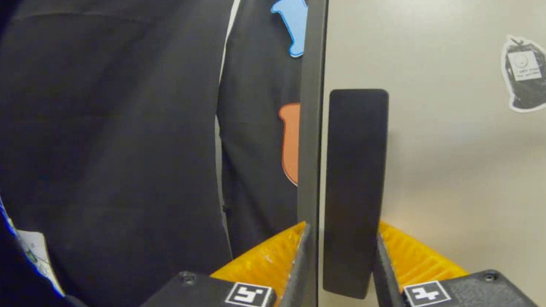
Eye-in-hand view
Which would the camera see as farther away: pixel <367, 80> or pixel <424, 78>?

Pixel <367, 80>

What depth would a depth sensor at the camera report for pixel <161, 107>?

~74.7 cm

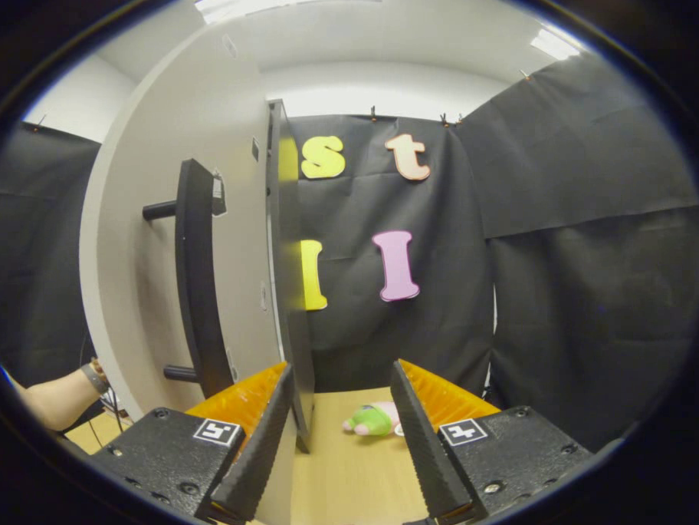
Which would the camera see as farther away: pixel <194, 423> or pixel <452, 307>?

Pixel <452, 307>

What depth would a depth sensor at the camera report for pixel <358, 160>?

~98.6 cm

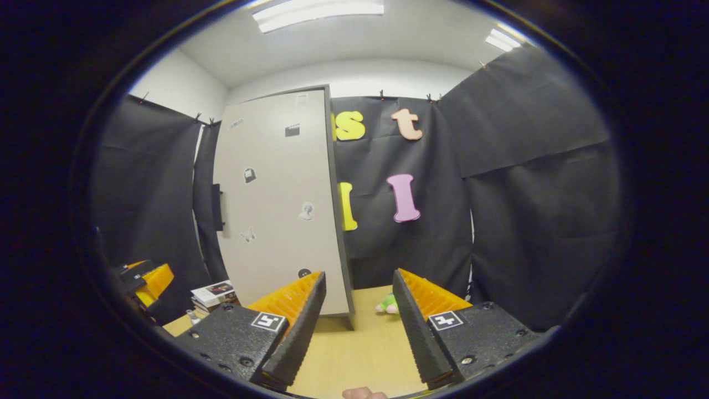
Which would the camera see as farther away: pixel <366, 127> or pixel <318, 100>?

Pixel <366, 127>

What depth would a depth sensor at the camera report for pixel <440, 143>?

~98.7 cm

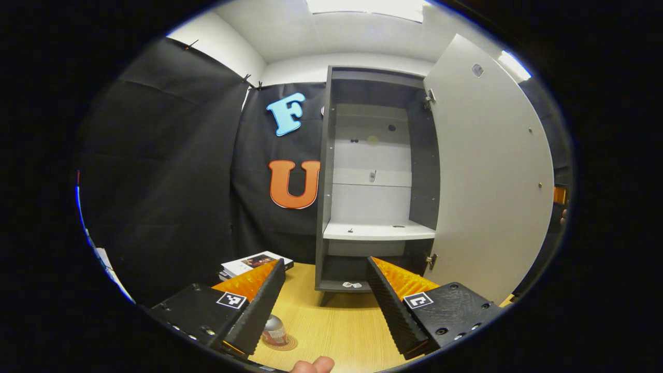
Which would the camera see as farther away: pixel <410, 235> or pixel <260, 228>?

Pixel <260, 228>

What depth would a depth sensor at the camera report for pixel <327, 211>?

~49.8 cm

